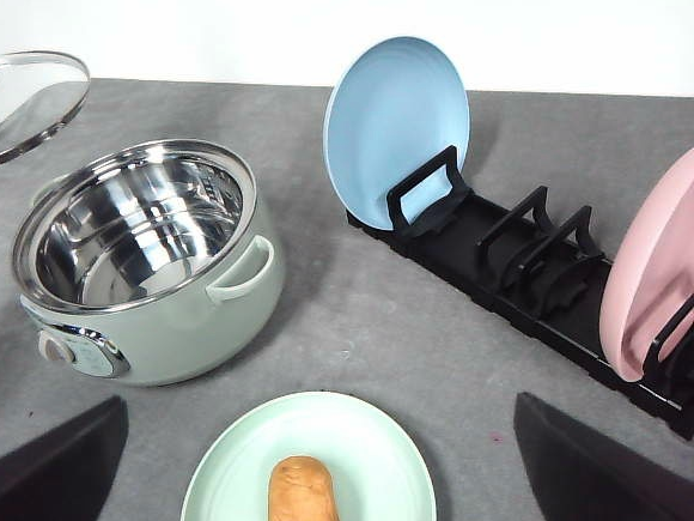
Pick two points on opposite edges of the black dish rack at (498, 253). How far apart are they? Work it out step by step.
Actual size: about 12.7 cm
Edges: (518, 328), (590, 214)
Size in pixels = sqrt((590 - 518)^2 + (328 - 214)^2) = 135 px
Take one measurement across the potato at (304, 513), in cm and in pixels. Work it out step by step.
Actual size: about 5.1 cm
Edges: (268, 517), (337, 511)
Size in pixels = sqrt((337 - 268)^2 + (517 - 511)^2) = 69 px
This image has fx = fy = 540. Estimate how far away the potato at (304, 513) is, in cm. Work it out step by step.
Depth = focal length * actual size / size in pixels = 540 * 5.1 / 69 = 39.9 cm
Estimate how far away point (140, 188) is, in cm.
59.1
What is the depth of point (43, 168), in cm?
85.3
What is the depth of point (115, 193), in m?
0.585
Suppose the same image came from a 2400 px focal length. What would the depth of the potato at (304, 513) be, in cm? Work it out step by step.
Depth = focal length * actual size / size in pixels = 2400 * 5.1 / 69 = 177.4 cm
